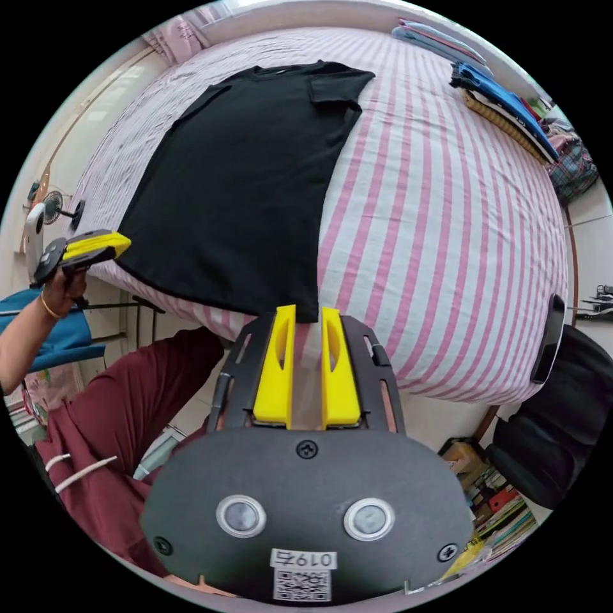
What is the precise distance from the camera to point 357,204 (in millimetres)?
203

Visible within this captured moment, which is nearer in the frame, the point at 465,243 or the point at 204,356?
the point at 465,243

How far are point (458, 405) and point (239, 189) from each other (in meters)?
1.320

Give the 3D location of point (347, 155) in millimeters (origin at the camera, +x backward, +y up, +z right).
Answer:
(-199, 227, 56)

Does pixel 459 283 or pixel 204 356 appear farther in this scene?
pixel 204 356

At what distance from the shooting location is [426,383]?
21.2 cm

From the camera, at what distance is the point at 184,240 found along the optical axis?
0.733ft

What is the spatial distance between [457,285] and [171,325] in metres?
1.249

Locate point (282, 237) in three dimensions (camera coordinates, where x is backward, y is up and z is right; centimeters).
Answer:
(-20.7, 9.1, -3.3)

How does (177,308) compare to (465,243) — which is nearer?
(465,243)

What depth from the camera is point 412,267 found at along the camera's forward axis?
0.191 m

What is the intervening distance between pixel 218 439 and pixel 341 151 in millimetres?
325

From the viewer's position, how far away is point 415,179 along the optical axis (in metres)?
0.186

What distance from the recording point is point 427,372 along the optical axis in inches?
7.96

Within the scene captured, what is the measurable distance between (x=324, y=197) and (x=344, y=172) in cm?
5.6

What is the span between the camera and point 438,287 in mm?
186

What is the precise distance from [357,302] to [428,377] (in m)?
0.149

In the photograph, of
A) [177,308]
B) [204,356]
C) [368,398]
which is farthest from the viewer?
[204,356]

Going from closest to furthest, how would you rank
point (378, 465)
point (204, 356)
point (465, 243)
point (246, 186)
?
point (378, 465) → point (465, 243) → point (246, 186) → point (204, 356)

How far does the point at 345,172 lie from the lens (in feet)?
0.664

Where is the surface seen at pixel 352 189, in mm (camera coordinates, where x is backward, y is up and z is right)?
(-203, 163, 58)

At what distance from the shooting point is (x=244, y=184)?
213mm

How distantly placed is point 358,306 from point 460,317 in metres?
0.140
